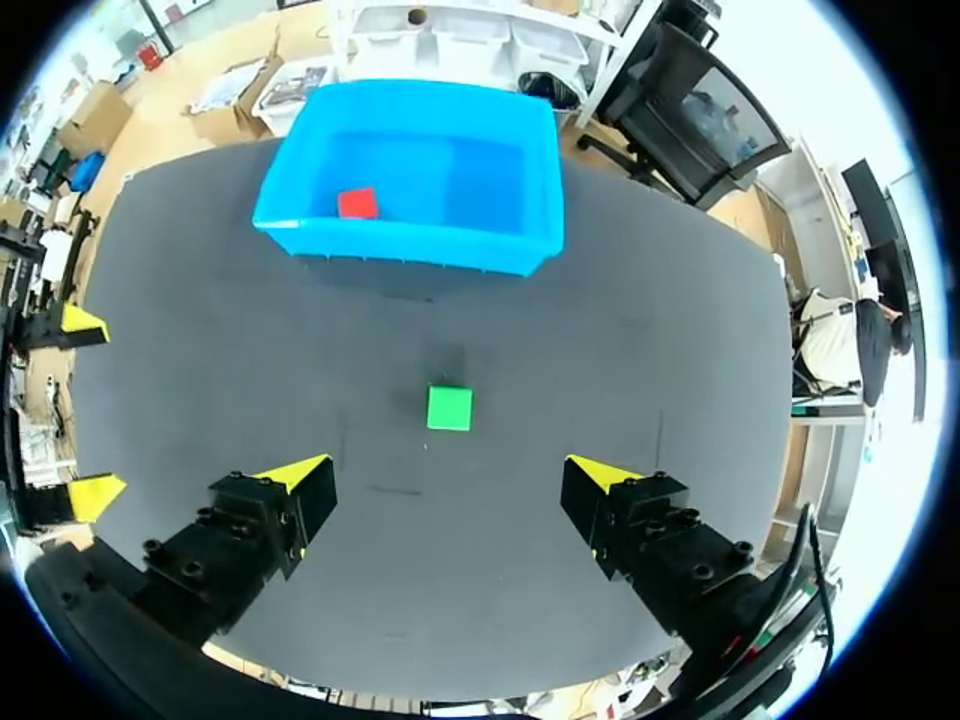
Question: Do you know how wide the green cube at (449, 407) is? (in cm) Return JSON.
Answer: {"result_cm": 3.2}

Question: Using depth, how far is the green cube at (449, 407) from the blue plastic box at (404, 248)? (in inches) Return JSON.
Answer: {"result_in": 4.8}

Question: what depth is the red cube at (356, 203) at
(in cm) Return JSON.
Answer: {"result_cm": 22.6}

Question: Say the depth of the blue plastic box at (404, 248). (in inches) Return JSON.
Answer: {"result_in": 8.9}

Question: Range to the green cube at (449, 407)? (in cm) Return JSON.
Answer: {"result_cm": 21.8}

